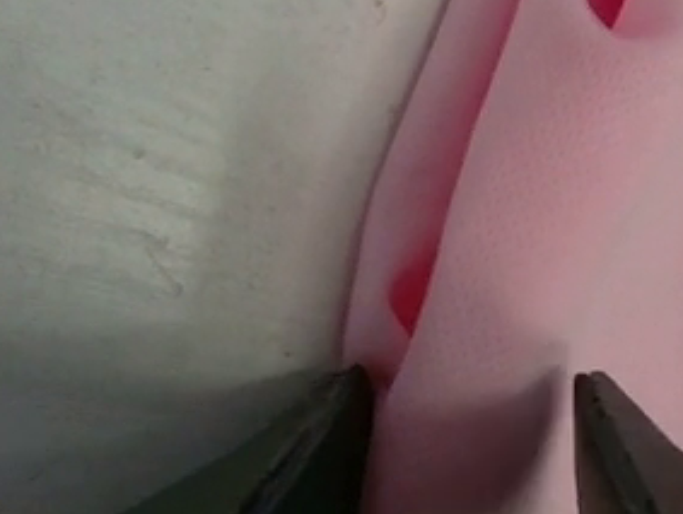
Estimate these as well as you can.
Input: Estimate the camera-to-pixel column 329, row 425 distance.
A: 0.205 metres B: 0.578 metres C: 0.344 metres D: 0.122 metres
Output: D
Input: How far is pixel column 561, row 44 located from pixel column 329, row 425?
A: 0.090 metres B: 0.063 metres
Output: B
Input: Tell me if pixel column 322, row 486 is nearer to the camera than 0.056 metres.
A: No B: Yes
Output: A
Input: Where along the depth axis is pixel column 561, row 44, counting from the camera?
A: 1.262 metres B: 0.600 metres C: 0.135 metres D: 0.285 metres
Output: C
